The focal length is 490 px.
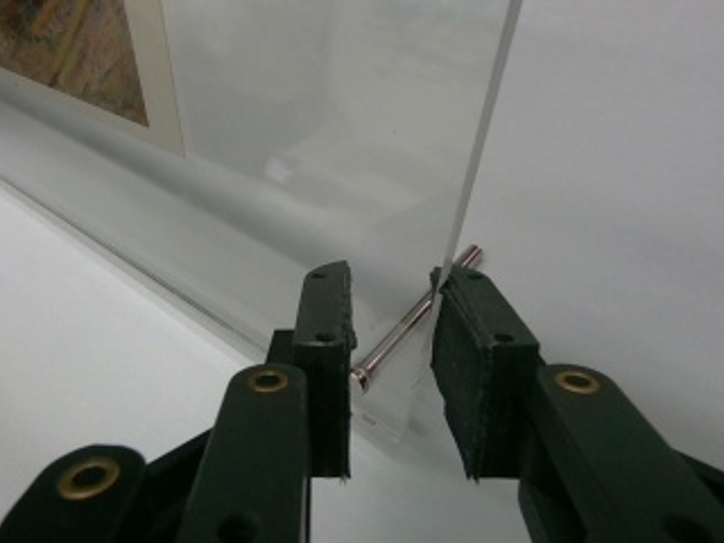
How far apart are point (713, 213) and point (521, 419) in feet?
0.447

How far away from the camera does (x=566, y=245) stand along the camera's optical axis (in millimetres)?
166

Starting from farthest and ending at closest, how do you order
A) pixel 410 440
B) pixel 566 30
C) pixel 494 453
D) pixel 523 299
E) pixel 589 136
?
pixel 566 30 > pixel 589 136 > pixel 523 299 > pixel 410 440 > pixel 494 453

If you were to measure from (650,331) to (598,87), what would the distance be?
113 millimetres

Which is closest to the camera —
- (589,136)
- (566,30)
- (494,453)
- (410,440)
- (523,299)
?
(494,453)

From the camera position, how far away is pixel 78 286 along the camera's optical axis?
0.585 ft

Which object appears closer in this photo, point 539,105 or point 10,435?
point 10,435

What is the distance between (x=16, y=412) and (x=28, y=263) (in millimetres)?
63

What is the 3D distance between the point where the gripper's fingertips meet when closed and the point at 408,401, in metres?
0.033

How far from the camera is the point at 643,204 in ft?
0.564

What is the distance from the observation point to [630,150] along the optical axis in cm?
18.6

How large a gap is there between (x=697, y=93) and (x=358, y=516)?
8.00 inches

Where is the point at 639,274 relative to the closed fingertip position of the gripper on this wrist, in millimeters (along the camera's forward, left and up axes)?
(45, -82, 5)

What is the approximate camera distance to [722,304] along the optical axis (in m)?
0.149

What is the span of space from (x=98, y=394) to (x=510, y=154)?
16.8 cm

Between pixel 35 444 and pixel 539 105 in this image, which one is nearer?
pixel 35 444

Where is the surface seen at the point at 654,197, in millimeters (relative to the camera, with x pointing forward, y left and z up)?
(173, -102, 26)

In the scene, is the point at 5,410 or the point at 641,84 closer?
the point at 5,410

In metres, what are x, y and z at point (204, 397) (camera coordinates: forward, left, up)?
(0.148, 0.048, -0.038)

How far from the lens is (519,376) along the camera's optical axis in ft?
0.247

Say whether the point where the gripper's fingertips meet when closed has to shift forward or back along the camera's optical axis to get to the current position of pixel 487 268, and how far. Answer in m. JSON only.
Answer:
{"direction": "forward", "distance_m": 0.052}

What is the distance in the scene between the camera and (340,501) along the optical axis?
0.422ft

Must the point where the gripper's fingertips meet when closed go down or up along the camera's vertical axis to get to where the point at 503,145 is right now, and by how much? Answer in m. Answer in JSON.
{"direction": "up", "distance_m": 0.056}

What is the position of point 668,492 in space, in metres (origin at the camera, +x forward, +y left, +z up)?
(0.050, -0.031, -0.022)

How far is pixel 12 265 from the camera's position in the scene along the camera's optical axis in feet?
0.615

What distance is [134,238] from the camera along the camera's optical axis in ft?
0.650

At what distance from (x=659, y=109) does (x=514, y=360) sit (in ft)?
0.564
